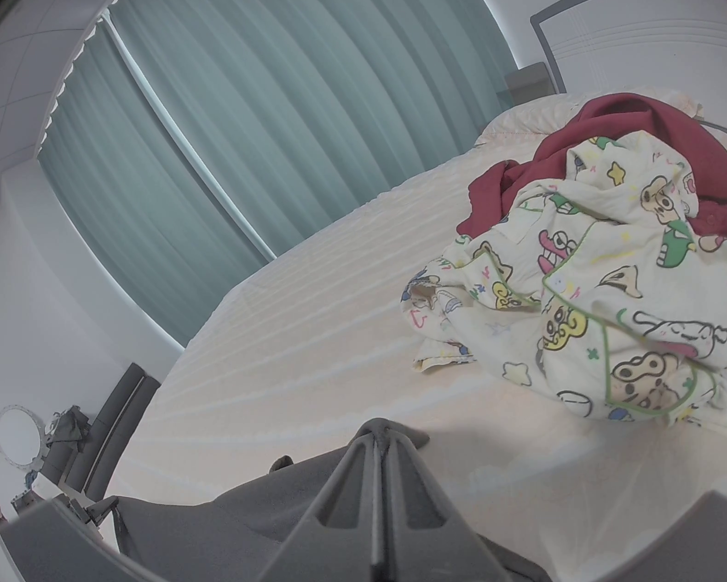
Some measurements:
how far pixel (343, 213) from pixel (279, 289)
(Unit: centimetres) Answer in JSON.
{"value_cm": 80.3}

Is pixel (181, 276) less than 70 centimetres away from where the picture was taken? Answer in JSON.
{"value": false}

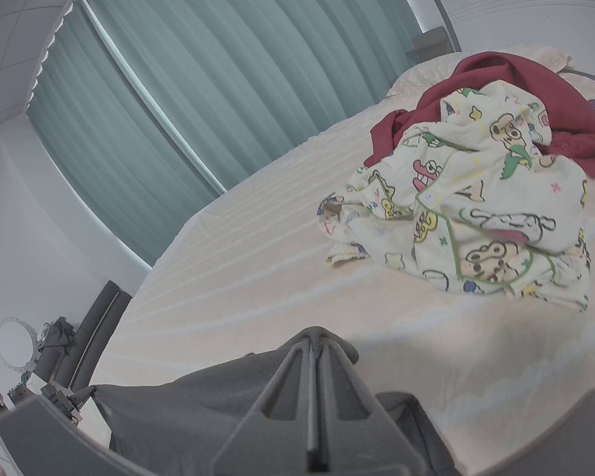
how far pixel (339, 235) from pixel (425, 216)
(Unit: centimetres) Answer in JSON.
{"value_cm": 12.0}

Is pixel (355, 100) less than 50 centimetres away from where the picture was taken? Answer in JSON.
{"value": false}

